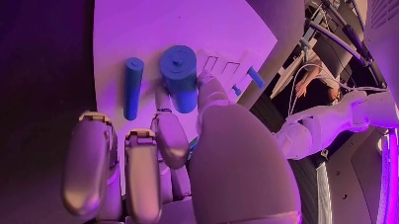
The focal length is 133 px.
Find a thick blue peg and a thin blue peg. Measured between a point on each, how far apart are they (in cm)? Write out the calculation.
Thick blue peg: pixel (180, 74), depth ≈ 10.6 cm
Thin blue peg: pixel (133, 88), depth ≈ 9.8 cm
Gap in the image plane ≈ 3.9 cm
Depth gap = 10.6 - 9.8 = 0.8 cm
Total distance = sqrt(gap in the image plane^2 + depth gap^2) = sqrt(3.9^2 + 0.8^2) = 4.0 cm
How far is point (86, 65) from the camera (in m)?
0.075
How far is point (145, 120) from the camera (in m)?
0.162
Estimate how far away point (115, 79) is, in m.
0.098
